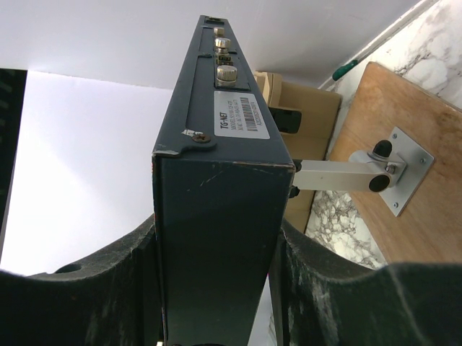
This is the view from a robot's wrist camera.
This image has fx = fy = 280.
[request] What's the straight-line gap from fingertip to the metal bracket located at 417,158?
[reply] 346 mm
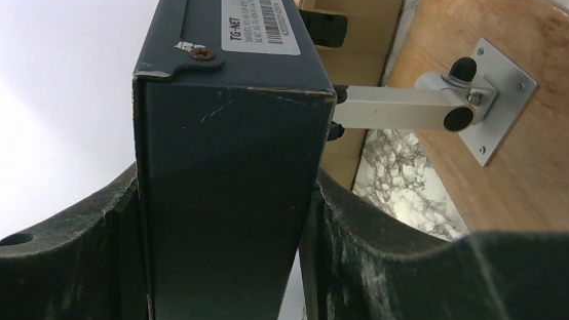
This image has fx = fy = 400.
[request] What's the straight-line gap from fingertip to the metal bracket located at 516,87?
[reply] 341 mm
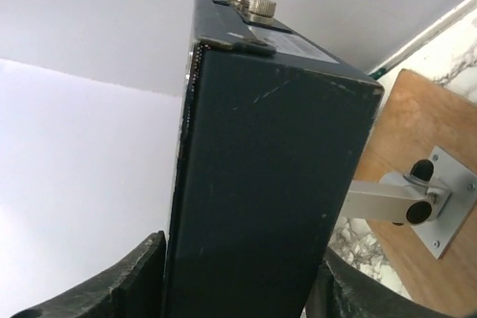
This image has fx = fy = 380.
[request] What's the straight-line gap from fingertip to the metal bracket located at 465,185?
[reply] 341 mm
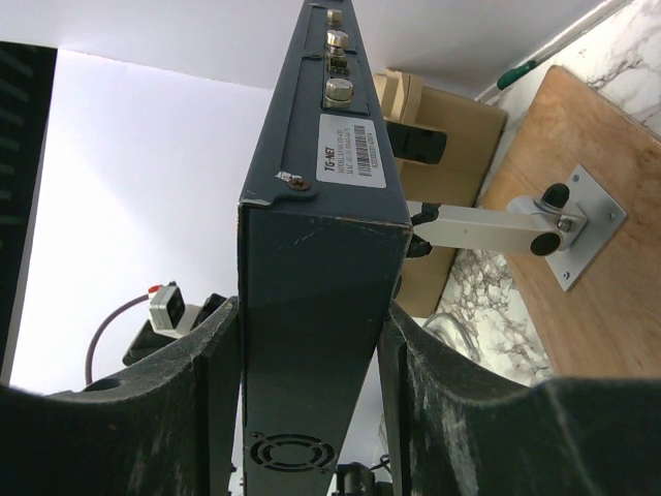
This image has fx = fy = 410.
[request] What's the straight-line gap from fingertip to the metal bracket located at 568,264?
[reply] 369 mm
